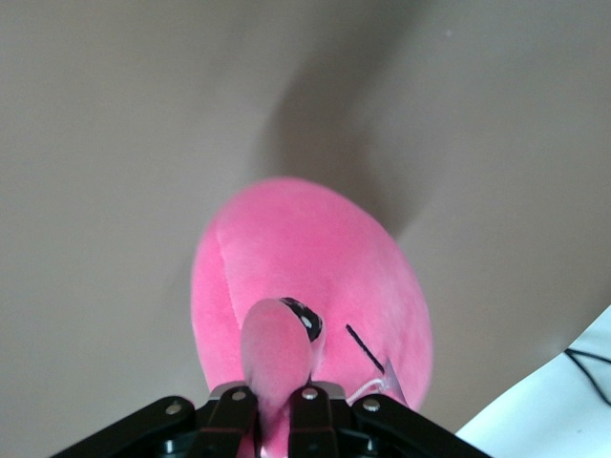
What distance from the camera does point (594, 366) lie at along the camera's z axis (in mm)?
468

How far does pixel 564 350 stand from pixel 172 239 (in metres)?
0.52

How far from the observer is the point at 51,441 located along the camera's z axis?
59.5 cm

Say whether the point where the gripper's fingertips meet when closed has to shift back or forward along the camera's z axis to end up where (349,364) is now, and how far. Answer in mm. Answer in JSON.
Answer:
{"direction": "forward", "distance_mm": 121}

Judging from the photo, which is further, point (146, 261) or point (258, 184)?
point (146, 261)

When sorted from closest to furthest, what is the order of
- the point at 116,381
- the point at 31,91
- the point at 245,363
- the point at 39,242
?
the point at 245,363 < the point at 31,91 < the point at 39,242 < the point at 116,381

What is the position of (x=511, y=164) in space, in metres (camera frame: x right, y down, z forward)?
(0.225, -0.073, 0.406)

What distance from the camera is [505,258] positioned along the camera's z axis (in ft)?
1.44

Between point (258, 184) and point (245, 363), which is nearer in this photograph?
point (245, 363)

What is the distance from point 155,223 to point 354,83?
291 mm

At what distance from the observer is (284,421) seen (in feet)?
0.37

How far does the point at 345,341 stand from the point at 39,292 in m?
0.45

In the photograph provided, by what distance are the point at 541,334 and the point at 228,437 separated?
1.640 feet

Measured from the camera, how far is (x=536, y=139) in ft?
1.30

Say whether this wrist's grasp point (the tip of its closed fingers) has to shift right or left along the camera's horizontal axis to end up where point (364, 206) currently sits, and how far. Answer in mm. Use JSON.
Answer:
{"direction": "right", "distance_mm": 77}

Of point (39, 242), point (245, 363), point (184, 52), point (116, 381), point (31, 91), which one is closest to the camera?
point (245, 363)

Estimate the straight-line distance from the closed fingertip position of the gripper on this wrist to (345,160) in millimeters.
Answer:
295

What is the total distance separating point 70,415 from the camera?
1.885ft

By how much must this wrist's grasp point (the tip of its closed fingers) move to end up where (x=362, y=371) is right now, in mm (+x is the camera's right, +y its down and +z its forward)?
(53, 51, 124)

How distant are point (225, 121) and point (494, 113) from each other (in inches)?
11.48

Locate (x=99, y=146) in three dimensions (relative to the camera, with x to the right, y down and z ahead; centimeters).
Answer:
(-24.7, -10.0, 43.5)

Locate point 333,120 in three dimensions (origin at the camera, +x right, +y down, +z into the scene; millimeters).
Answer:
(28, -121, 406)

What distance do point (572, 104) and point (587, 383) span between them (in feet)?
1.16

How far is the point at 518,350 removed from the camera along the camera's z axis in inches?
18.79

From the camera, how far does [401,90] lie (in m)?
0.39

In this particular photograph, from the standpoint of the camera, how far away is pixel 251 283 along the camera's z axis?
33.0 centimetres

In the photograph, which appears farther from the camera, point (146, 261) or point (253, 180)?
point (146, 261)
